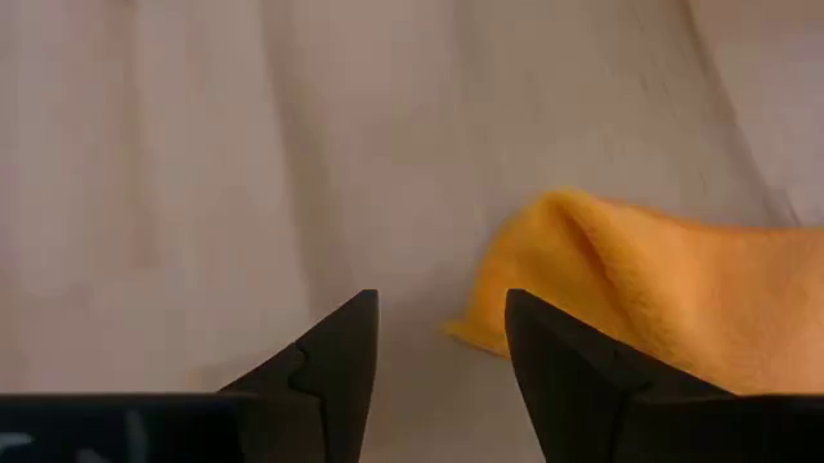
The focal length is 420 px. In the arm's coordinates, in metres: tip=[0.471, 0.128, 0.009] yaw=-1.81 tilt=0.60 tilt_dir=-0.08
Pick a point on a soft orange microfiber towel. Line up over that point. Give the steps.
Soft orange microfiber towel: at (704, 293)
Where the gripper would land: (449, 309)
Gap right in the picture ≈ 0.073 m
Gap up in the picture ≈ 0.004 m
Picture right, in the arm's axes = (cos(yaw), sin(yaw)) = (cos(-1.81), sin(-1.81)) = (-0.237, -0.972)
Picture up, in the arm's axes = (-sin(yaw), cos(yaw)) = (0.972, -0.237)
Move = gap right · picture right + gap up · picture up = 0.073 · (-0.237, -0.972) + 0.004 · (0.972, -0.237) = (-0.013, -0.072) m
Target = tip + move = (0.471, 0.128) + (-0.013, -0.072) = (0.458, 0.056) m
Distance to move = √((-0.013)² + (-0.072)²) = 0.073 m
Lined up already (within 0.02 m)? 0.073 ≥ 0.02, so no
